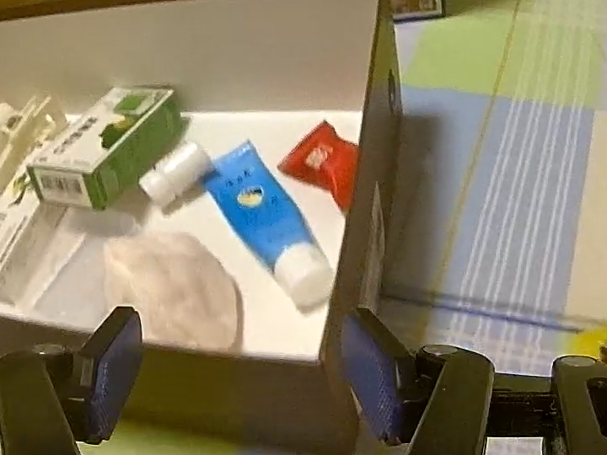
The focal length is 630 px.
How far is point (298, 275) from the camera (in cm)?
33.8
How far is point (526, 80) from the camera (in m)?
0.426
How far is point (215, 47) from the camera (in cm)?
42.8
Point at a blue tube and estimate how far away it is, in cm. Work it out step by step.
Position in the image: (254, 201)
Opposite edges: (247, 245), (298, 209)
Apparent size = sqrt((298 - 247)^2 + (245 - 209)^2) = 62 px
Physical size: about 3.8 cm
Distance = focal length * physical size / apparent size = 630 * 3.8 / 62 = 38.6 cm
